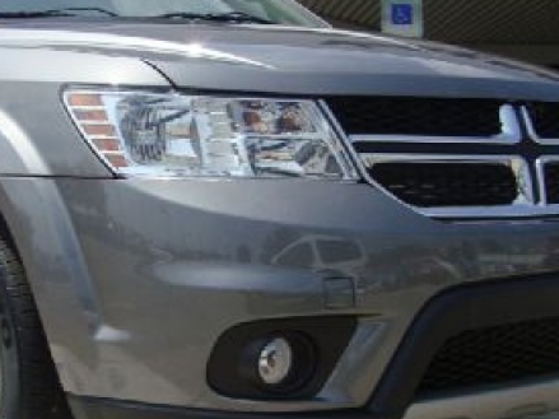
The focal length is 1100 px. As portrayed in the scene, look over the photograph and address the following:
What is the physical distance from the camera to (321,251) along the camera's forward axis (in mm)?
2571

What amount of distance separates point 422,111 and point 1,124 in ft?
3.57

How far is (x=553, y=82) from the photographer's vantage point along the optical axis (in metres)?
3.31

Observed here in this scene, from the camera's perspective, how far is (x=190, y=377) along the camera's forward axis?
2.56 m

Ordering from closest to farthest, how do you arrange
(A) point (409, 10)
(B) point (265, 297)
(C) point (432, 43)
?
(B) point (265, 297)
(C) point (432, 43)
(A) point (409, 10)

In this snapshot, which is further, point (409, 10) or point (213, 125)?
point (409, 10)

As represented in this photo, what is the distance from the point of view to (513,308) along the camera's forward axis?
277 cm

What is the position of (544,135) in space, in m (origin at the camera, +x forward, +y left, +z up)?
(3.17, -0.73, 0.20)

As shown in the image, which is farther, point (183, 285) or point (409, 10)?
point (409, 10)

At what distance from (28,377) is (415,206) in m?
1.06

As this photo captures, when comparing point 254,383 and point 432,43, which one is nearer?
point 254,383

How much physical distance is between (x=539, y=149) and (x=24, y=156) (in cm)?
138

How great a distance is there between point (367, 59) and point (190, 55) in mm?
481

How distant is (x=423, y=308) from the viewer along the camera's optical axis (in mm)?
2646

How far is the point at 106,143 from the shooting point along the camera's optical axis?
2659 millimetres

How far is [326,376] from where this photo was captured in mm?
2611

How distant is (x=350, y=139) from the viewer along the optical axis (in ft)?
8.94

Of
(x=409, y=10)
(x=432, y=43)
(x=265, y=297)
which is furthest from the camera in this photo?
(x=409, y=10)

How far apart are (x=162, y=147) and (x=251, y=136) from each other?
22 centimetres

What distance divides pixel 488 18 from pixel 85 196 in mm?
15888

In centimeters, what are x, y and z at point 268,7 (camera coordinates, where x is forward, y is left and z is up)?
(424, 5, 77)

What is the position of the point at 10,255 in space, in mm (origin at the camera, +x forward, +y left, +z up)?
(2853, 707, -120)

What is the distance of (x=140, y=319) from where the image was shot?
2.58 meters
